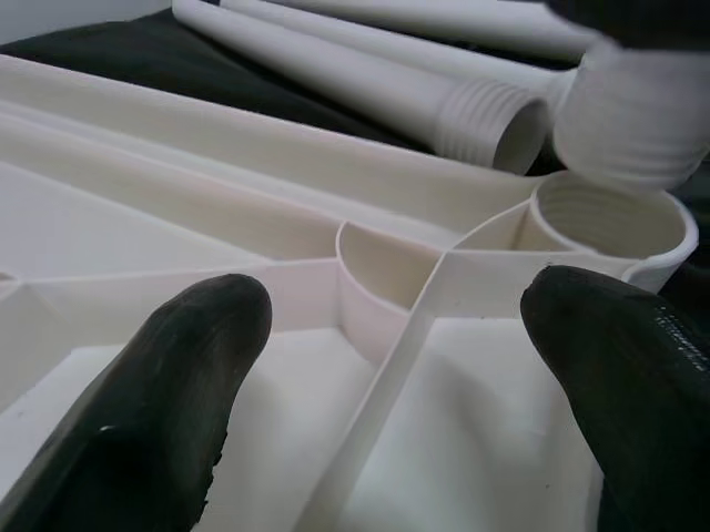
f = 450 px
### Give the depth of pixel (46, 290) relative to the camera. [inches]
Pixel (46, 290) appears at a camera distance of 5.5 in.

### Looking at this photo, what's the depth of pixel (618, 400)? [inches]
Pixel (618, 400) appears at a camera distance of 2.7 in.

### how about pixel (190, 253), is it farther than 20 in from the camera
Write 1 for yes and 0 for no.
0

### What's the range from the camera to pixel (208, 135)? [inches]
Pixel (208, 135) appears at a camera distance of 8.8 in.

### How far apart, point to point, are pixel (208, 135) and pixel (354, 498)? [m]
The direct distance between pixel (208, 135) and pixel (354, 498) works out to 0.184 m.

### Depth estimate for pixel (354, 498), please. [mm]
The range from the camera to pixel (354, 498) is 109 mm.

